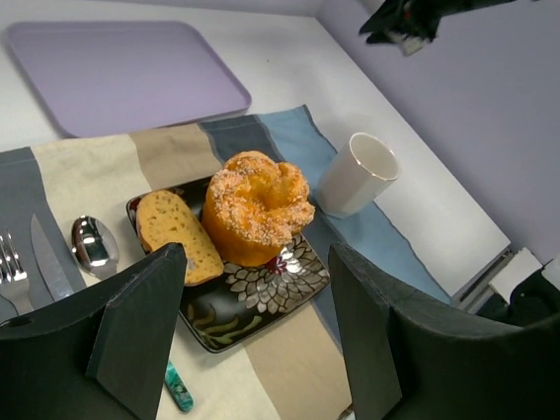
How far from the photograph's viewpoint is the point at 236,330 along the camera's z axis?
39.1 cm

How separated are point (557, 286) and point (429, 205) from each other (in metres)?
0.270

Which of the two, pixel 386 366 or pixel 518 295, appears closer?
pixel 386 366

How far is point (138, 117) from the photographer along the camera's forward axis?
51.5 centimetres

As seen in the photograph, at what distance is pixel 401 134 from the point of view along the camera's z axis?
0.821 meters

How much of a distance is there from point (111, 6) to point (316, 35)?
47.4 centimetres

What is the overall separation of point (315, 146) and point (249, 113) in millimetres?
124

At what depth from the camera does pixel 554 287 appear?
0.470 m

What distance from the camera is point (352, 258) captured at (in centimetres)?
12.3

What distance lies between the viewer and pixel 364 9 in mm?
882

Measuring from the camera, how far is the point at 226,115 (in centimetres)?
60.3

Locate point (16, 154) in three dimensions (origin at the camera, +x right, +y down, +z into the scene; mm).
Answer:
(-272, -57, 387)

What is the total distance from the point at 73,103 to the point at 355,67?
2.104 feet

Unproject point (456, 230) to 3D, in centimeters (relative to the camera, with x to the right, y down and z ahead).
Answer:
(31.9, 3.7, 70.4)

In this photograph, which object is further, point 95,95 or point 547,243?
point 547,243

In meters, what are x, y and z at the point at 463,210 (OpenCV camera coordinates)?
(0.356, 0.002, 0.756)

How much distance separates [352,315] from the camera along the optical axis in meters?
0.109

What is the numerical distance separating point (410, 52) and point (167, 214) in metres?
0.411

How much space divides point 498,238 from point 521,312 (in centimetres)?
29.5

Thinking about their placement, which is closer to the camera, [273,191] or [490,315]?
[273,191]

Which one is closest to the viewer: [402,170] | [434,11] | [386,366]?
[386,366]

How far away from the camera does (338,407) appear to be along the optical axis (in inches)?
16.13

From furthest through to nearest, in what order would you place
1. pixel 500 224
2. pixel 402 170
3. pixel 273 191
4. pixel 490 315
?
pixel 500 224
pixel 402 170
pixel 490 315
pixel 273 191
